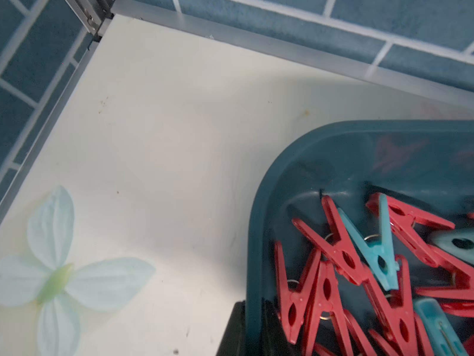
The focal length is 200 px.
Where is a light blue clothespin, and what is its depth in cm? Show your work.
Pixel: (445, 341)
Opposite edges: (427, 335), (449, 323)
Apparent size = √((449 − 427)² + (335 − 323)²) = 25 px
Real size ≈ 1.6 cm
Depth = focal length × real size ÷ apparent size = 200 × 1.6 ÷ 25 = 12.8 cm
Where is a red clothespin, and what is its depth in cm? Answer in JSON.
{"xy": [406, 214], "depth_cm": 14.5}
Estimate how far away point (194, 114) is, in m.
0.175
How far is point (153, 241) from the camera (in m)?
0.151
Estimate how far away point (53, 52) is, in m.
0.207
